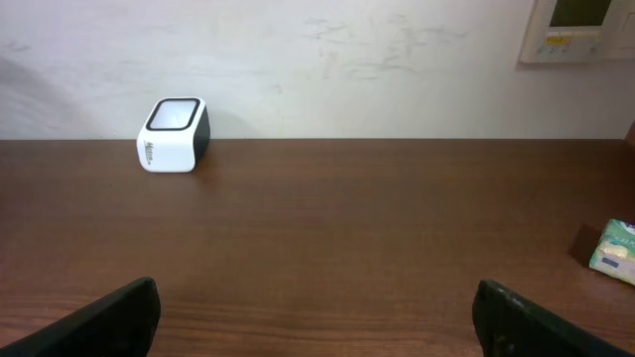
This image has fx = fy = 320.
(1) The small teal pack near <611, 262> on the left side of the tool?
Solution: No.
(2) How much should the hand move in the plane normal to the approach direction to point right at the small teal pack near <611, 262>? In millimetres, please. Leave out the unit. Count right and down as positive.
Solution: 288, 133
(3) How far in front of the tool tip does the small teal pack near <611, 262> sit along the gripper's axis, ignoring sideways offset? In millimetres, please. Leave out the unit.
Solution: 179
